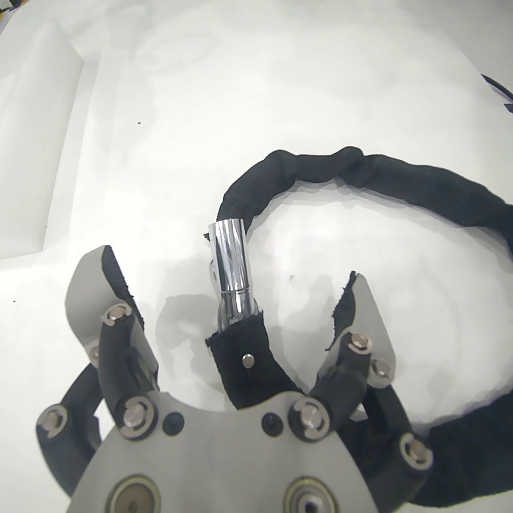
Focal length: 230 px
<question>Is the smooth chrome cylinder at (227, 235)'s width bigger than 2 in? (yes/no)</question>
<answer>no</answer>
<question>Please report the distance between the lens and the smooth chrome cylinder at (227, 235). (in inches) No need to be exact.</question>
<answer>Roughly 4 in.</answer>
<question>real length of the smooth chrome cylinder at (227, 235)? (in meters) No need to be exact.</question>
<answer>About 0.05 m, I think.</answer>
